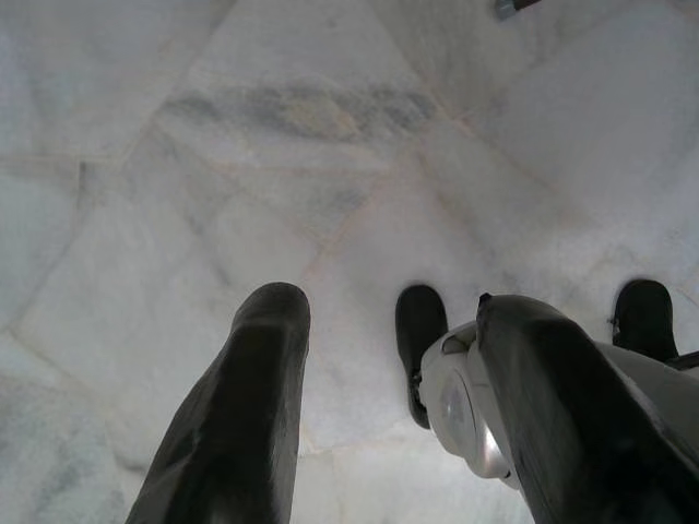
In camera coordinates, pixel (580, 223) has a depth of 62 centimetres.
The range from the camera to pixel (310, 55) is 64 centimetres.
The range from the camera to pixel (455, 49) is 63 centimetres.
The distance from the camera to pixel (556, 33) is 62 centimetres.
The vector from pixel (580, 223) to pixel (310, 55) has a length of 45 centimetres.
